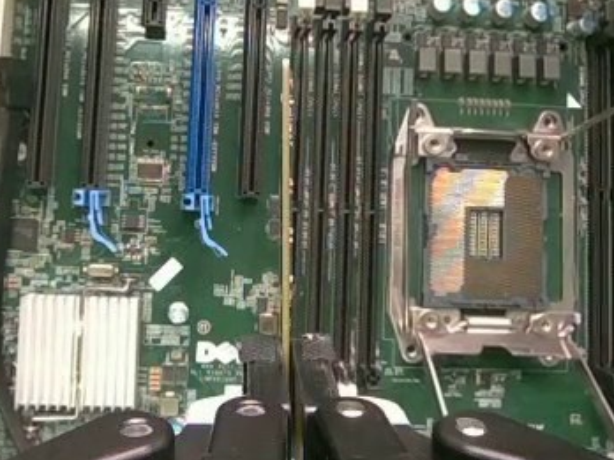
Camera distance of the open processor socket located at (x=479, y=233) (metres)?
0.279 m
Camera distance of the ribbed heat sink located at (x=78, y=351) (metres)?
0.260 m
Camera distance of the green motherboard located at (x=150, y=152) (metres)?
0.276 m
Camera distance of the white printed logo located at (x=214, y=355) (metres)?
0.269 m
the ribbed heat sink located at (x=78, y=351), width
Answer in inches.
1.8 in
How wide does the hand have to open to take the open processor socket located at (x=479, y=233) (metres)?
0.076 m
